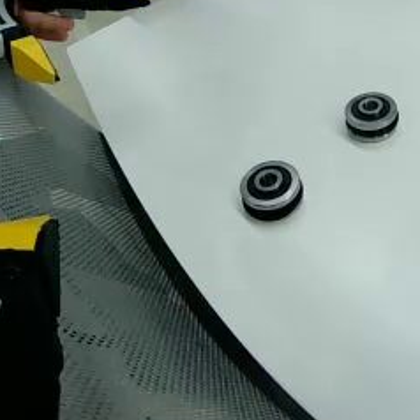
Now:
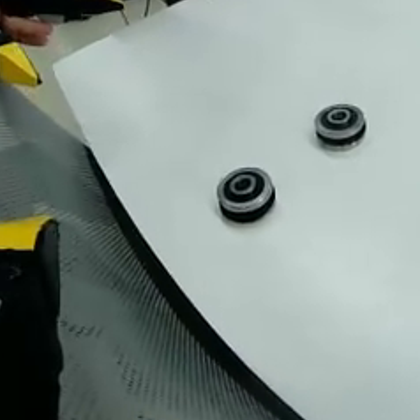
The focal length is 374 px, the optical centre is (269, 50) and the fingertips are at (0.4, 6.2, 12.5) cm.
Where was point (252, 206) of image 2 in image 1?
[278, 204]
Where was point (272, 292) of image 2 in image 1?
[299, 288]
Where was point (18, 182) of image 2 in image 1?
[30, 172]
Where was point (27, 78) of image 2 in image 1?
[44, 74]
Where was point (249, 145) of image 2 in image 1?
[273, 136]
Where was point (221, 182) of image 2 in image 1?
[245, 177]
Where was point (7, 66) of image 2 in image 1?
[23, 61]
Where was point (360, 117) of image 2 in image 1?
[393, 107]
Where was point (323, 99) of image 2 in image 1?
[352, 88]
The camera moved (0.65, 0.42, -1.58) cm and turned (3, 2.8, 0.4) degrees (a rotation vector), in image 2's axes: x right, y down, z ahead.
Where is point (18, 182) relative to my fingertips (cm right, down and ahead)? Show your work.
Match in image 1: (30, 172)
Lens distortion: too large to triangulate
Depth by eye ~ 22.7 cm
Right of the camera ~ -19.4 cm
Down from the camera ~ 10.2 cm
From the fingertips = (right, down, depth) - fingertips = (-19.4, 10.2, 22.7) - (0.4, 6.2, 12.5) = (-19.8, 4.0, 10.2) cm
Between the fingers? no
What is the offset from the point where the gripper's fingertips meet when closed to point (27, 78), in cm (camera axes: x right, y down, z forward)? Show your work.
Match in image 1: (44, 74)
Lens distortion: too large to triangulate
Depth by eye ~ 23.7 cm
Right of the camera ~ -18.2 cm
Down from the camera ~ 2.1 cm
From the fingertips = (right, down, depth) - fingertips = (-18.2, 2.1, 23.7) - (0.4, 6.2, 12.5) = (-18.6, -4.1, 11.2) cm
Between the fingers? no
